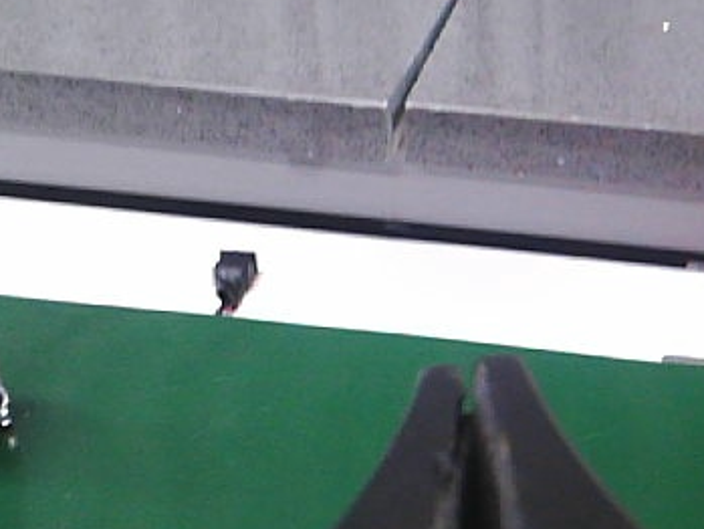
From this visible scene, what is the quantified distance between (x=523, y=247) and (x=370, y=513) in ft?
1.717

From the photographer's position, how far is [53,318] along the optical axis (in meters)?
0.435

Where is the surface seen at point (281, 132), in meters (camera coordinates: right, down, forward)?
(-0.041, -0.077, 0.576)

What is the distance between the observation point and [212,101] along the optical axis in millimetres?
577

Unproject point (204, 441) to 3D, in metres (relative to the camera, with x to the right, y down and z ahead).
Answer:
(-0.052, 0.063, 0.375)

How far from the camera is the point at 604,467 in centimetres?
35.3

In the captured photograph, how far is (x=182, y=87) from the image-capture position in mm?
577

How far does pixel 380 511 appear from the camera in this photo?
0.275 ft

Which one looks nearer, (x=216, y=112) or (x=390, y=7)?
(x=216, y=112)

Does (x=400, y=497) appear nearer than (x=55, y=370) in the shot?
Yes

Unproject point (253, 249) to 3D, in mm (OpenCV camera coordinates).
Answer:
(-58, -9, 599)

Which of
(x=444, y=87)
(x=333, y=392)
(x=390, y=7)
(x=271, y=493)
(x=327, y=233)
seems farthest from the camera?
(x=390, y=7)

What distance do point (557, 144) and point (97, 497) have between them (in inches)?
11.92

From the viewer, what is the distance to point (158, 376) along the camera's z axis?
0.404m

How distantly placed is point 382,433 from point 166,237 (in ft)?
0.926

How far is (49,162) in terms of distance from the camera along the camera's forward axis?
646 millimetres

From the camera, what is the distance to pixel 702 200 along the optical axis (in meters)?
0.547

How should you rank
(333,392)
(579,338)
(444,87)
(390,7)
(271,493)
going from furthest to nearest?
(390,7) → (444,87) → (579,338) → (333,392) → (271,493)

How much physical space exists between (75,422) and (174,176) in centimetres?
26.8

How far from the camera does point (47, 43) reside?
24.87 inches

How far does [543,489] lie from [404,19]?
608mm

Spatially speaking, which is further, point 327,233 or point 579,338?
point 327,233

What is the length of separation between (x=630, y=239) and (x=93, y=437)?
13.04 inches
